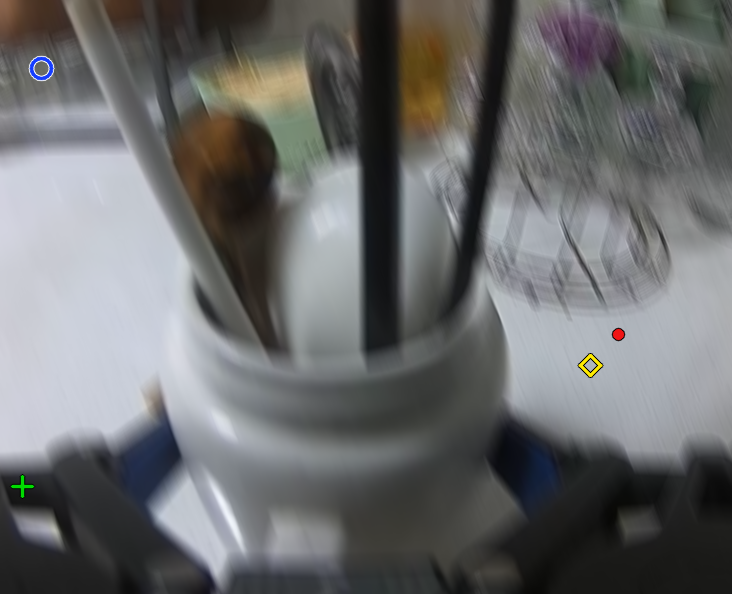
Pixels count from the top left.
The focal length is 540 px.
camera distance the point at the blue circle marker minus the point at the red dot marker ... 20 cm
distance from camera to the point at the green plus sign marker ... 7 cm
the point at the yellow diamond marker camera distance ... 25 cm
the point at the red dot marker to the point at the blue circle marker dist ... 59 cm
